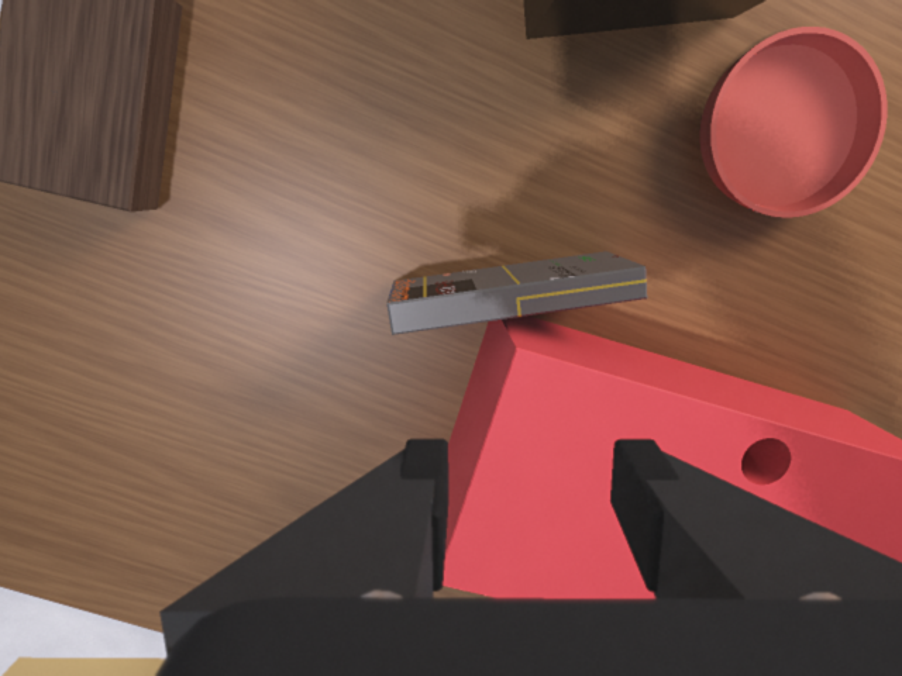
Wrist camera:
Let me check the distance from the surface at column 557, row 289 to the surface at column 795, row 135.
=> 12.5 cm
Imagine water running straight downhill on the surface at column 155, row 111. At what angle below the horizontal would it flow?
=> 90°
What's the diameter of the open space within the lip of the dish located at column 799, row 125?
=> 6.5 cm
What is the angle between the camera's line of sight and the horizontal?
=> 75°
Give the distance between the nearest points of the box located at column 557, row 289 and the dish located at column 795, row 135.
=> 4.9 cm
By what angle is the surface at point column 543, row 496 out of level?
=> 0°
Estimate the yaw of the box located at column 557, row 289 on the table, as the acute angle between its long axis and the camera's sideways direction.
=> 8°
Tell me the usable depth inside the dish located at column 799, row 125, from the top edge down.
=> 1.1 cm
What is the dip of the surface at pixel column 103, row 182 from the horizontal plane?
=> 0°
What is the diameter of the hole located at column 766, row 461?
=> 1.8 cm
